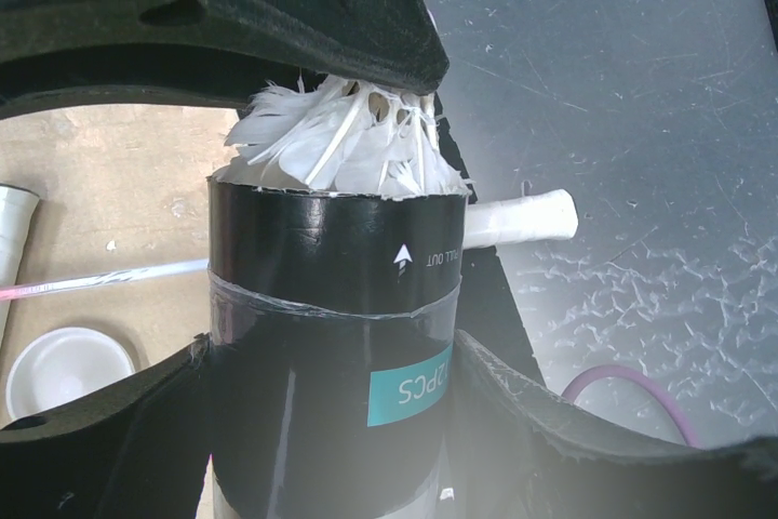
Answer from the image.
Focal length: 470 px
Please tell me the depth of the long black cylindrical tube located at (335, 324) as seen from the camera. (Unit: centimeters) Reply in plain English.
The camera is 9.4 cm from the long black cylindrical tube located at (335, 324).
